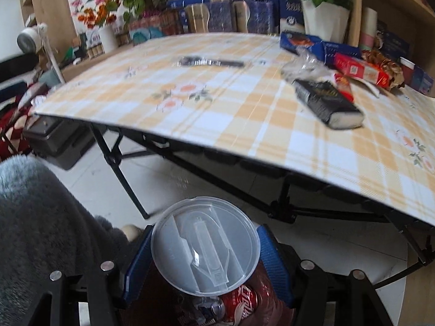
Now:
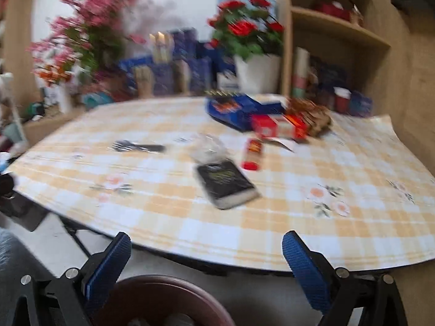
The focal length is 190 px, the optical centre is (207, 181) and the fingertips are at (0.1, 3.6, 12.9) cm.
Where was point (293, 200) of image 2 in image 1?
[392, 141]
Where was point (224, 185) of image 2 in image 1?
[333, 102]
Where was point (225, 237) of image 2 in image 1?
[343, 158]
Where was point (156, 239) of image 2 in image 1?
[257, 148]
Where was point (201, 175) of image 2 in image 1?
[305, 88]
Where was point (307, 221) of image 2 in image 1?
[408, 165]
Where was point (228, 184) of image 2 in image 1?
[337, 102]
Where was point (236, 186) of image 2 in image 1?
[346, 106]
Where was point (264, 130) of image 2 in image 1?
[350, 67]
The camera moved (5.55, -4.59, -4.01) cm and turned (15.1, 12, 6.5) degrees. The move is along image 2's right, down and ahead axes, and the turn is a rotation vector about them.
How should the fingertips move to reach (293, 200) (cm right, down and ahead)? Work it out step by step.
Match in image 1: (392, 141)
Lens distortion: too large to triangulate
Estimated depth ≈ 20.4 cm
Right of the camera ≈ 10.0 cm
Down from the camera ≈ 2.2 cm
Offset = (right, down, depth) - fingertips = (10.0, 2.2, 20.4) - (0.1, 3.6, 12.9) = (9.9, -1.4, 7.5) cm
Is that point where the fingertips would close? no
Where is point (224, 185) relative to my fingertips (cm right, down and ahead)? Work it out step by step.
Match in image 1: (333, 102)
Lens distortion: too large to triangulate
Estimated depth ≈ 20.3 cm
Right of the camera = (x - centre x) · depth / focal length = (224 - 207) · 20.3 / 190 = 1.8 cm
Down from the camera = (y - centre y) · depth / focal length = (185 - 181) · 20.3 / 190 = 0.4 cm
Offset = (right, down, depth) - fingertips = (1.8, 0.4, 20.3) - (0.1, 3.6, 12.9) = (1.7, -3.2, 7.4) cm
Is that point where the fingertips would close? no
